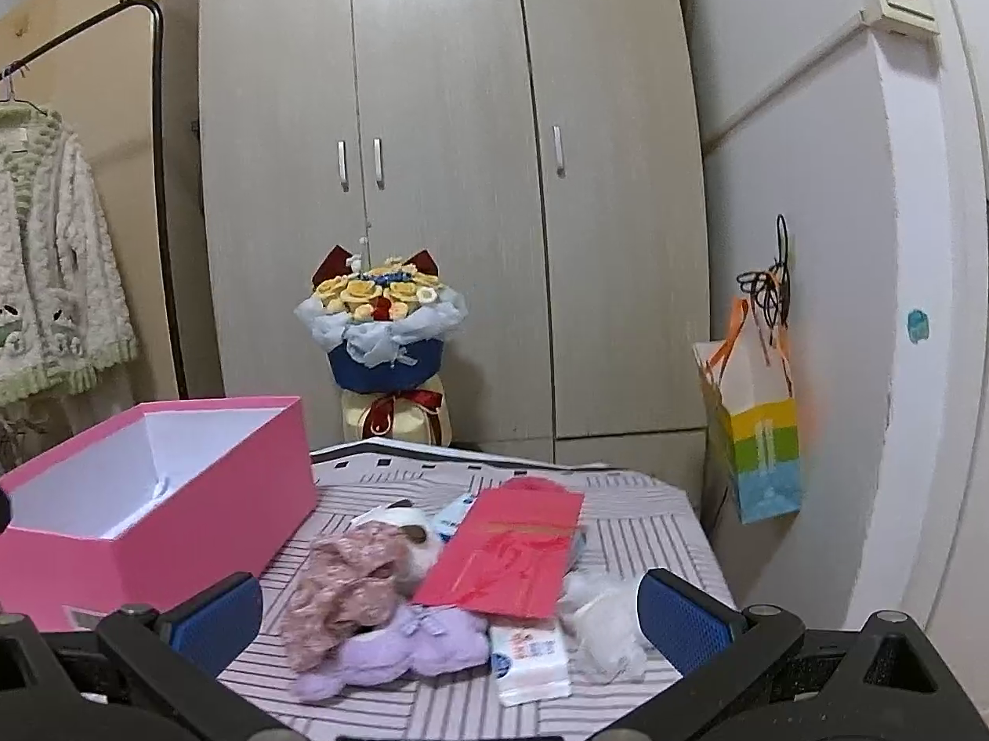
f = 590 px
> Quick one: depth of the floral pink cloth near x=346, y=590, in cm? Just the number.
31.7
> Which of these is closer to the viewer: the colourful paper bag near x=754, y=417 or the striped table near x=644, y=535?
striped table
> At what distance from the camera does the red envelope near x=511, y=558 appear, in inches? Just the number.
15.9
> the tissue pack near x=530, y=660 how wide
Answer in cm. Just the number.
4.4
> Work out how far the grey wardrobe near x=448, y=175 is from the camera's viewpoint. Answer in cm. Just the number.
107.5
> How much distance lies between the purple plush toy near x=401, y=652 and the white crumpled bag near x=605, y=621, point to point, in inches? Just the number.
4.8
